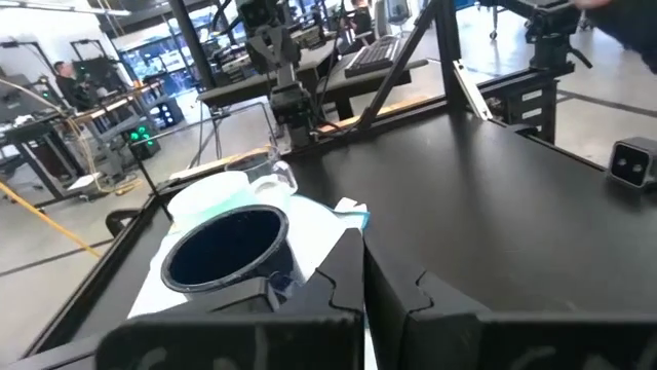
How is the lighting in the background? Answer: Bright, somewhat overexposed
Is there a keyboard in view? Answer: Yes, in the background
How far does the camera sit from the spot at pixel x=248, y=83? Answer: Maybe 109.9 cm.
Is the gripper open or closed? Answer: It looks closed
